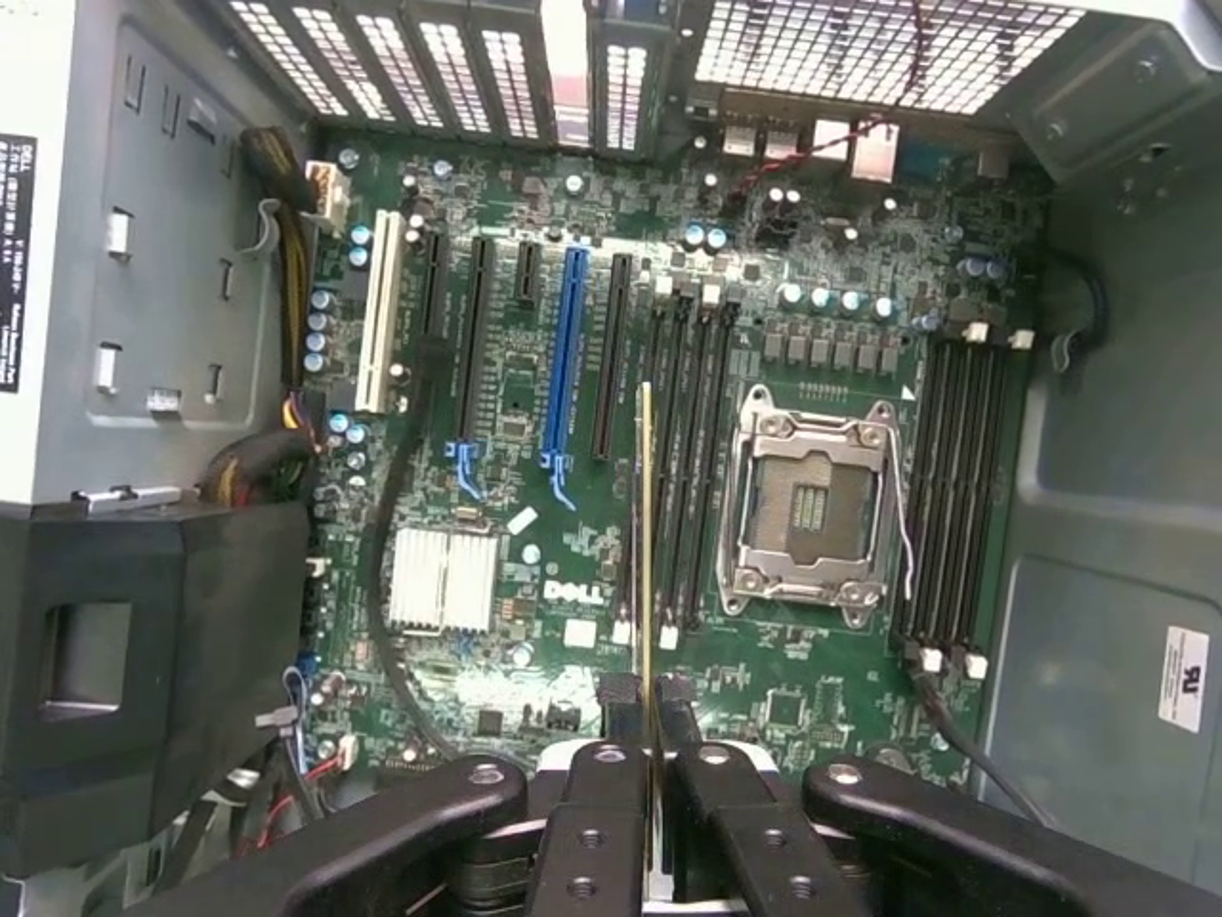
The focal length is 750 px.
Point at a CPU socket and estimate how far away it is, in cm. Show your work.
Pixel: (808, 507)
Edge pixels: (797, 600), (821, 416)
Size in pixels = √((821 − 797)² + (600 − 416)²) = 186 px
Physical size ≈ 8.3 cm
Depth = focal length × physical size / size in pixels = 750 × 8.3 / 186 = 33.5 cm
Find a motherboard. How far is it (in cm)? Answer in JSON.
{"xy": [778, 300], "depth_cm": 33.6}
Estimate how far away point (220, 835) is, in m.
0.302
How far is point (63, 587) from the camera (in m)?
0.197
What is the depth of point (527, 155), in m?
0.333
